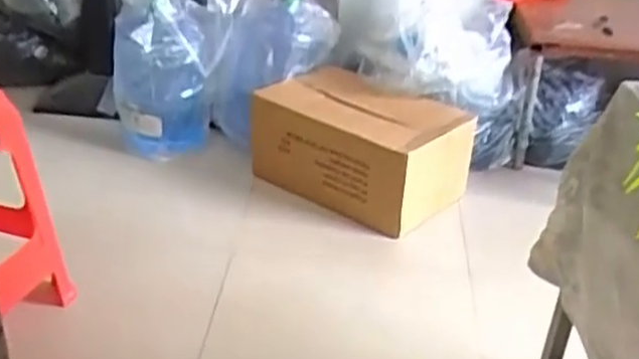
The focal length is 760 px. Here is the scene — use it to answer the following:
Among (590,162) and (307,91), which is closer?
(590,162)

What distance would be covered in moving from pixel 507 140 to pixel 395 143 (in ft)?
2.445

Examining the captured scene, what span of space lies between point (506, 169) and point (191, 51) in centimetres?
120.9

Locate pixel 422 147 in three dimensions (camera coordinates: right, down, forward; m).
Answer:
(0.290, -0.089, 2.125)

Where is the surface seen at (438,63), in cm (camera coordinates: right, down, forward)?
(41.0, -39.5, 261.8)

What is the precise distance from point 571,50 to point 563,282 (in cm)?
157.3

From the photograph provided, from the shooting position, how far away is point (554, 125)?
2.781m

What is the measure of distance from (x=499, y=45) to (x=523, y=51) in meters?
0.154

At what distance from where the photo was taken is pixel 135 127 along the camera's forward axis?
2.657 m

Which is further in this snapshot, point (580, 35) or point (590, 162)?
point (580, 35)

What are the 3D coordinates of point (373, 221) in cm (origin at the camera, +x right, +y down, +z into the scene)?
(16.6, 12.8, 227.7)

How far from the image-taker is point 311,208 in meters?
2.343

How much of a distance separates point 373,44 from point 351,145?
1.932ft

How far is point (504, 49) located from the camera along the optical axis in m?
2.515

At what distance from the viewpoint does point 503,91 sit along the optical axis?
266.8cm

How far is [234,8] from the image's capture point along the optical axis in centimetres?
274.7

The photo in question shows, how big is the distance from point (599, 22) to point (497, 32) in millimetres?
447

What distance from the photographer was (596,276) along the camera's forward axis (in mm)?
1168

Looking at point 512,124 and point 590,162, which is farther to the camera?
point 512,124

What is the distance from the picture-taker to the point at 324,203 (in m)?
2.391

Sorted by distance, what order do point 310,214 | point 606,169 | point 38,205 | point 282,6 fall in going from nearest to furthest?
point 606,169, point 38,205, point 310,214, point 282,6

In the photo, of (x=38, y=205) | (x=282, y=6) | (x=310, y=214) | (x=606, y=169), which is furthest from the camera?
(x=282, y=6)

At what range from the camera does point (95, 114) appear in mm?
2812
